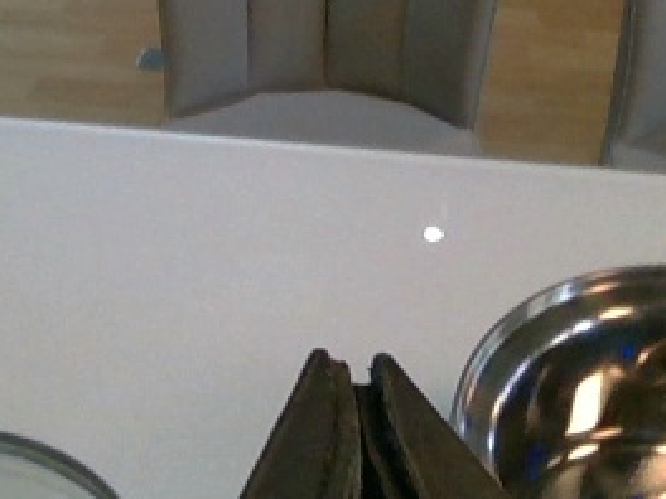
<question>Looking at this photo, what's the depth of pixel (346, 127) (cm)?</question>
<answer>144.3 cm</answer>
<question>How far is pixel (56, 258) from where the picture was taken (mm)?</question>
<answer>692 mm</answer>
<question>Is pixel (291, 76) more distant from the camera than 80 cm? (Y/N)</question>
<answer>Y</answer>
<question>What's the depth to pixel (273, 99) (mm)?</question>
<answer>1496 mm</answer>
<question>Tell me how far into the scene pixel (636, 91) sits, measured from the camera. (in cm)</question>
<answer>140.3 cm</answer>
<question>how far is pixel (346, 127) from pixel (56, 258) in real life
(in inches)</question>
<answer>31.5 in</answer>
